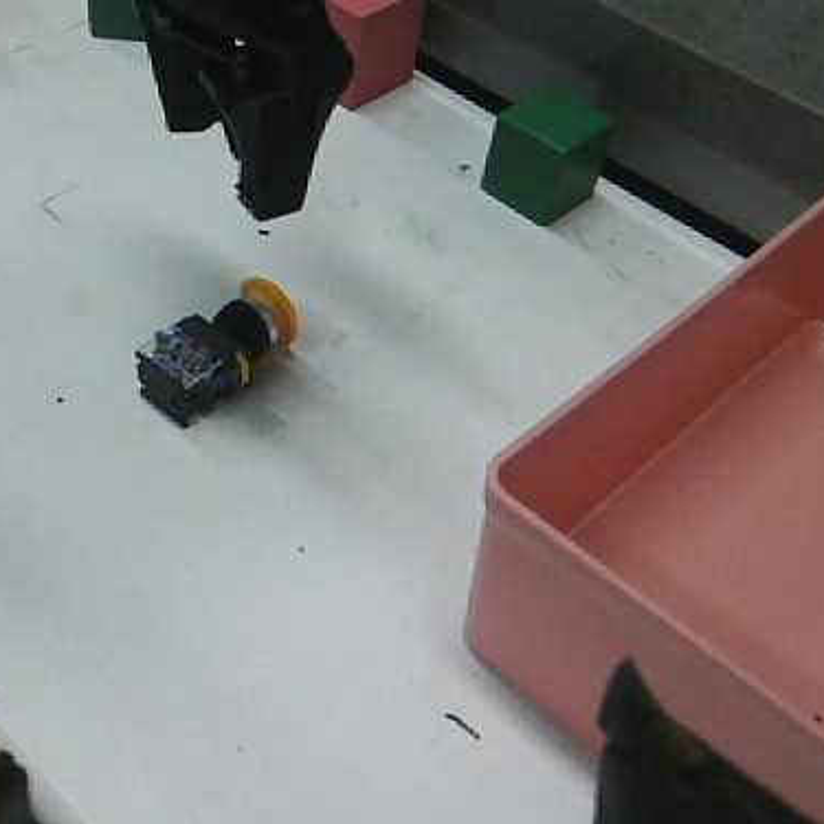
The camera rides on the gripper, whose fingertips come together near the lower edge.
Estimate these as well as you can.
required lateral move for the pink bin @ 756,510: right
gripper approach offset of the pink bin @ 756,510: 0.363 m
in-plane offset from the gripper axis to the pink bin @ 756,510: 0.208 m right, 0.106 m down
